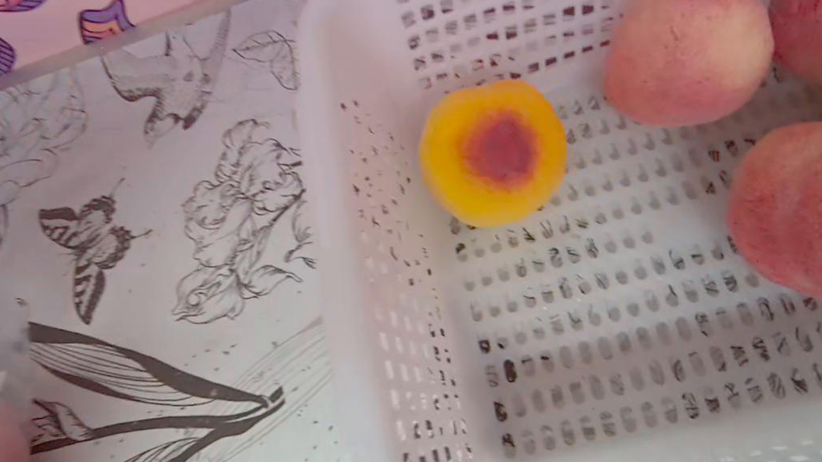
The breadth of the orange-yellow peach near column 495, row 139 is about 7 centimeters.
Along the camera's viewing axis, the soft round pink peach near column 688, row 62 is 25 centimeters out.
The estimated depth of the orange-yellow peach near column 495, row 139 from the camera is 25 centimeters.
